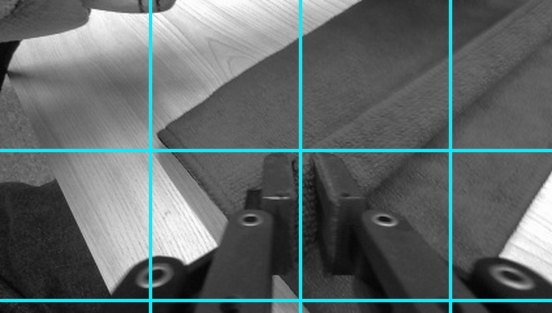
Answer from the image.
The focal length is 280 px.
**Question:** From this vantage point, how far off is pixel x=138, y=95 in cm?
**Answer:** 18.5 cm

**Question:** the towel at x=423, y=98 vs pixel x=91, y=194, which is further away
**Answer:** pixel x=91, y=194

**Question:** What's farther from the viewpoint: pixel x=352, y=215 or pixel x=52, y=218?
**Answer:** pixel x=52, y=218

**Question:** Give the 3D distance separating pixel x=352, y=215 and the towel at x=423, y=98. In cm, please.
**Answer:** 8.1 cm

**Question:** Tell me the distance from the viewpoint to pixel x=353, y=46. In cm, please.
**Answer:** 18.7 cm

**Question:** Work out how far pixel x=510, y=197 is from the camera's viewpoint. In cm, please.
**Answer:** 11.8 cm

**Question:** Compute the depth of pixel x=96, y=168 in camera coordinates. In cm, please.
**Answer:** 15.6 cm

